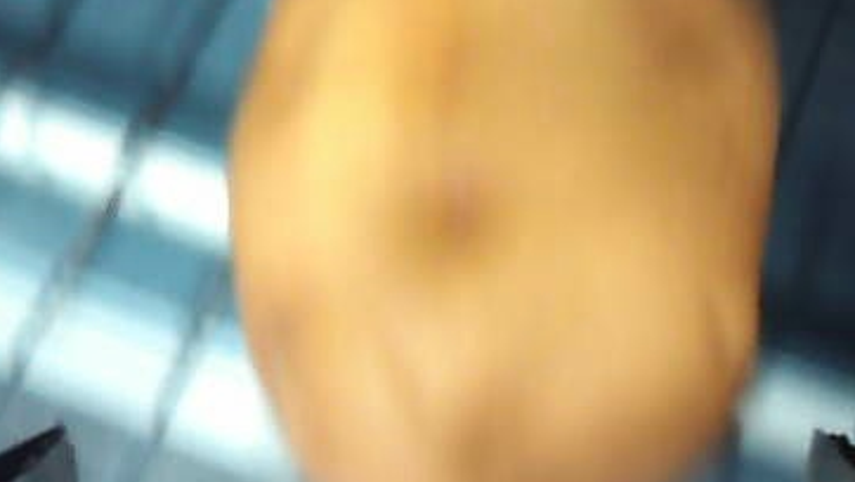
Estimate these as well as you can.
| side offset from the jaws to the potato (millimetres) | right: 5 |
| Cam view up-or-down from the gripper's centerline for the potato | up |
